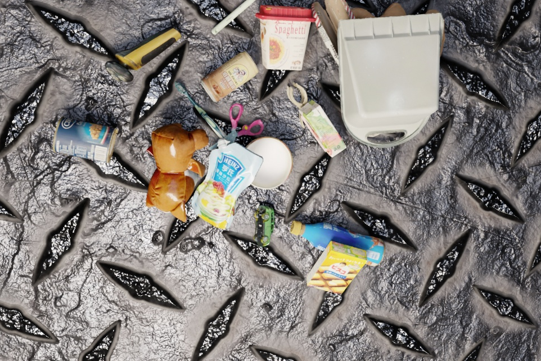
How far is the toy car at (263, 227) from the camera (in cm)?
115.4
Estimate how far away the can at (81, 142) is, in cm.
106.2
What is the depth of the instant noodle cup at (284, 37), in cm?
108.0
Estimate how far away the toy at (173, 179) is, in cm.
108.5
